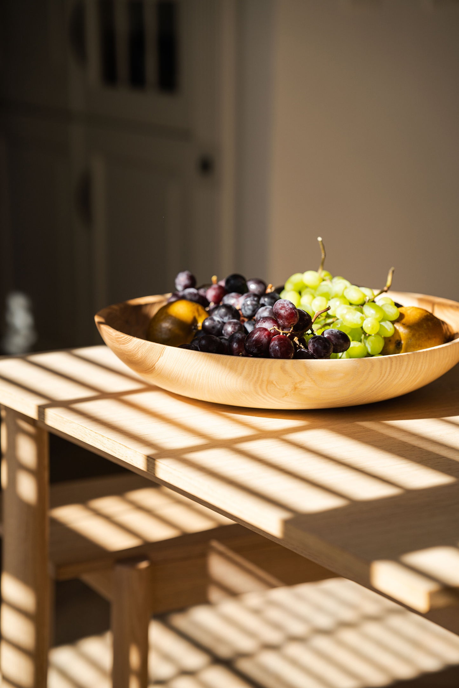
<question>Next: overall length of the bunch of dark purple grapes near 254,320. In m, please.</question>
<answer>About 0.18 m</answer>
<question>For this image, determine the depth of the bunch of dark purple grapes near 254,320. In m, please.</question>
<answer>About 1.23 m</answer>
